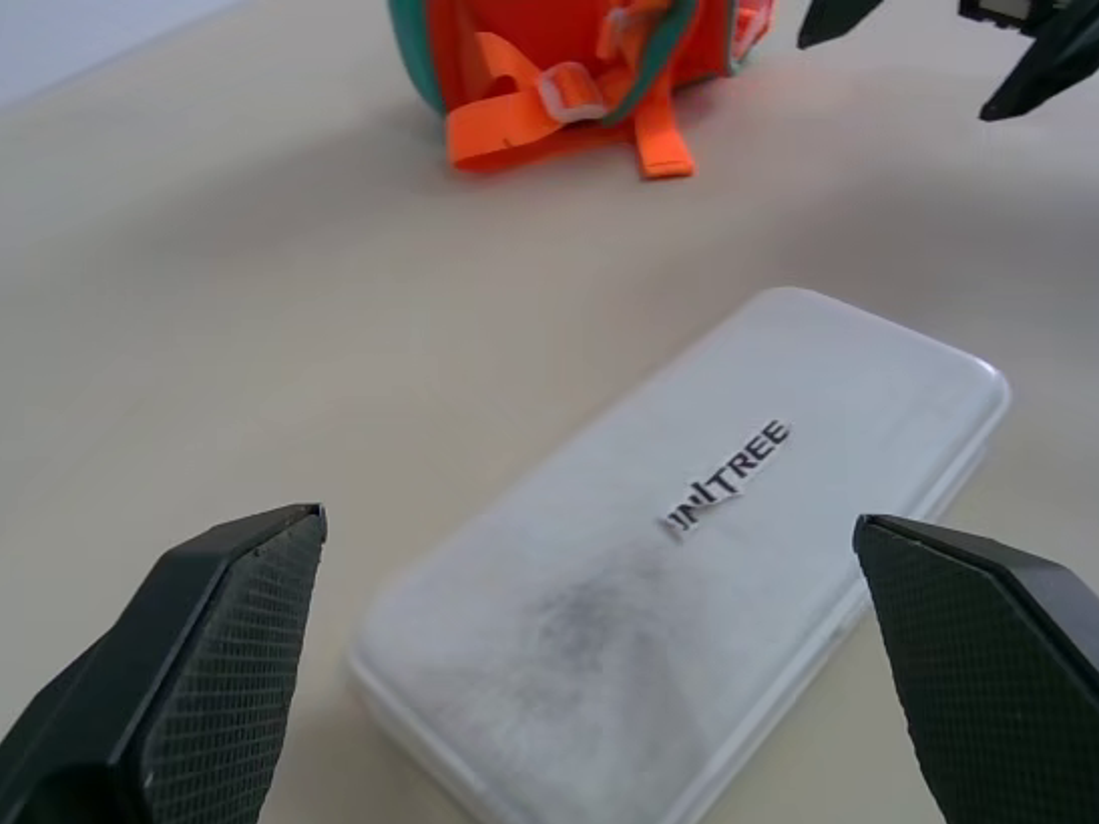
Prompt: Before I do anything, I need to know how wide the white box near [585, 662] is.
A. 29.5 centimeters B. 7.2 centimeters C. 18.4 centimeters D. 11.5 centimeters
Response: B

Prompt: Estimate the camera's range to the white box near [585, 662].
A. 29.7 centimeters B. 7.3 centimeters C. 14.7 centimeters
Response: C

